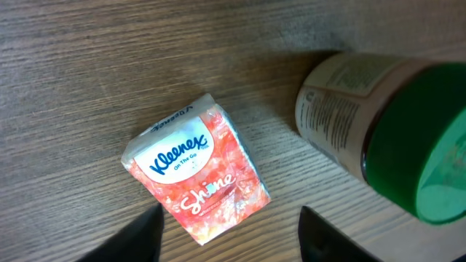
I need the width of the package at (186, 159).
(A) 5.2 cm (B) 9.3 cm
A

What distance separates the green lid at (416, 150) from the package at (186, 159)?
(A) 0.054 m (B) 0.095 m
B

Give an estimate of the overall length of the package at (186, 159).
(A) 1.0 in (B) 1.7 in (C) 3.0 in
C

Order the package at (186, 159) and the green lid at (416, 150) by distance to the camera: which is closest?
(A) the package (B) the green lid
B

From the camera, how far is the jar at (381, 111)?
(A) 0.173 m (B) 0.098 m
B

